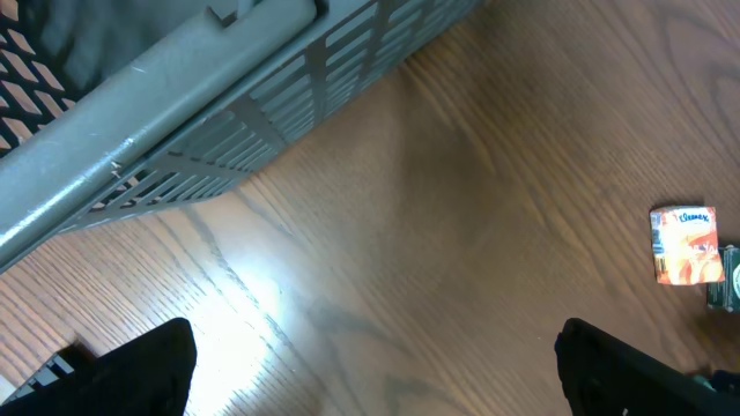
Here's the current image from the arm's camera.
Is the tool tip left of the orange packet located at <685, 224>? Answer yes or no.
yes
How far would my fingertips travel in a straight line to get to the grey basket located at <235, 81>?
The gap is 8.9 cm.
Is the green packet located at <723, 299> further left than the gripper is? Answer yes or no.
no
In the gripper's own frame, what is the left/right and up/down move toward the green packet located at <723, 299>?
To line the gripper up with the green packet located at <723, 299> in its own frame, it should move 35.0 cm to the right and 17.2 cm down.
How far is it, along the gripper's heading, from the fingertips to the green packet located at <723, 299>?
The green packet located at <723, 299>: 22.4 cm.
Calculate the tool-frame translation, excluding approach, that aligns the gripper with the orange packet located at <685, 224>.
Move the gripper 29.8 cm to the right and 9.7 cm down.
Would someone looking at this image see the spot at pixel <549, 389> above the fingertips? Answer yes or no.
No.
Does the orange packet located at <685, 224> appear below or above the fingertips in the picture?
The orange packet located at <685, 224> appears above the fingertips in the picture.
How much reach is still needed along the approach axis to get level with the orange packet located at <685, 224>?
Approximately 24.2 cm.
